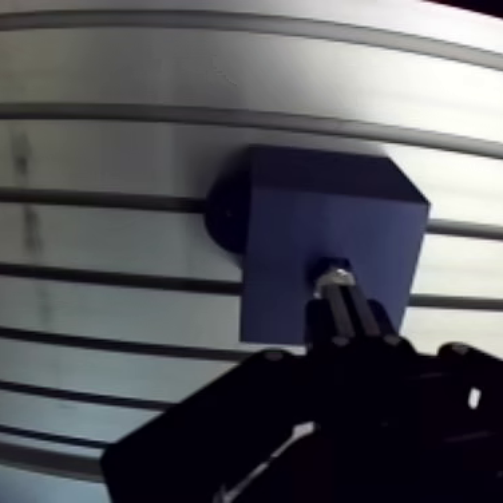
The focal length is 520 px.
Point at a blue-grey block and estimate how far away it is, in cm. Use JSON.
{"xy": [337, 206], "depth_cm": 20.3}
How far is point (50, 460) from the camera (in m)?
0.372
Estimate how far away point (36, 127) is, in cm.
25.7
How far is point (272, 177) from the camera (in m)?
0.214
